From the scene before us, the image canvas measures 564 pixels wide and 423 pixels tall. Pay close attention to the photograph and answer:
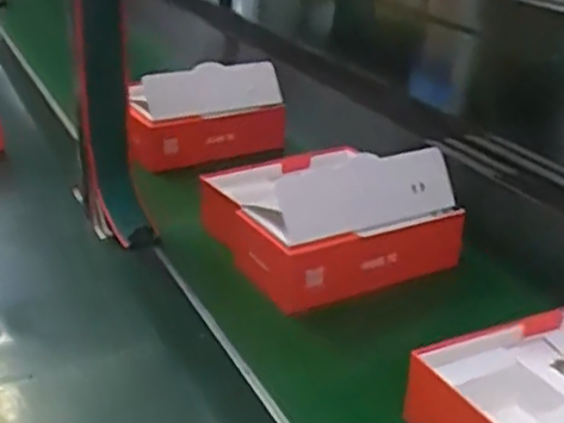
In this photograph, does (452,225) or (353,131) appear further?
(353,131)

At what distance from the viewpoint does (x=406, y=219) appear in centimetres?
67.2

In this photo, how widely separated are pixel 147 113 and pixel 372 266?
1.208ft

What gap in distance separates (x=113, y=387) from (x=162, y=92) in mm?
467

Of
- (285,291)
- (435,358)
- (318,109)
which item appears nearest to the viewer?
(435,358)

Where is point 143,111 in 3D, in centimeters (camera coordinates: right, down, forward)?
(-15.9, -11.5, 89.2)

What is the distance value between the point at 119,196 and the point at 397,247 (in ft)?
1.390

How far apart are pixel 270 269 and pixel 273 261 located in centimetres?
1.2

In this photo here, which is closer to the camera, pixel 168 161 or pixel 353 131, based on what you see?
pixel 168 161

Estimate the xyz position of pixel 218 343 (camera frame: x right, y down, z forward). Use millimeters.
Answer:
(-48, 100, 584)

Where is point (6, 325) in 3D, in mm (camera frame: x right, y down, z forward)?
(-212, 88, 590)

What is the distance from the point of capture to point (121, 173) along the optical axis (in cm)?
95.3

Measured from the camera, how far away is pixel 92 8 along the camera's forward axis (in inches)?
31.65

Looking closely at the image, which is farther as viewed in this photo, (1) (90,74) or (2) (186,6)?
(2) (186,6)

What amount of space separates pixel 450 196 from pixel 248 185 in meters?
0.198

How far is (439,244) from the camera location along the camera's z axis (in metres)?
0.683

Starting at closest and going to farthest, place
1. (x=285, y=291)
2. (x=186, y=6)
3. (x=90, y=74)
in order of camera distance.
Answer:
(x=285, y=291) < (x=90, y=74) < (x=186, y=6)

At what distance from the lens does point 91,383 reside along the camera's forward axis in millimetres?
532

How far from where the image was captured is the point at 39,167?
90.0 cm

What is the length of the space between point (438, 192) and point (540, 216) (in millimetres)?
200

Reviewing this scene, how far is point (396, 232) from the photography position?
666 mm

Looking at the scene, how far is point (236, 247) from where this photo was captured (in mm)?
695

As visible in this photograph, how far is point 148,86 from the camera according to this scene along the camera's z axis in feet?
3.008
